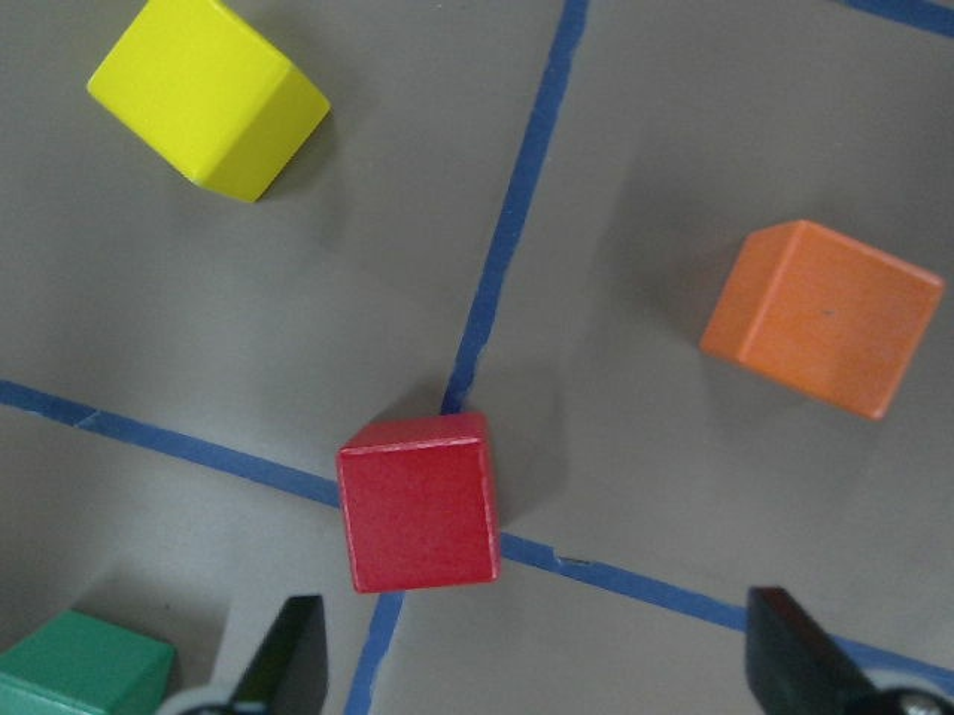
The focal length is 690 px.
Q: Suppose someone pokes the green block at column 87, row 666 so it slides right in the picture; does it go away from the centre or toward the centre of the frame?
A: toward the centre
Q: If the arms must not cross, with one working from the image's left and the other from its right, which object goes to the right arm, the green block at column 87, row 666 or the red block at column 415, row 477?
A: the red block
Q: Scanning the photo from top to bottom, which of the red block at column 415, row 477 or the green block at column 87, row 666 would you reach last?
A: the green block
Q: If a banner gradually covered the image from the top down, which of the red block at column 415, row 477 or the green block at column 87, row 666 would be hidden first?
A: the red block
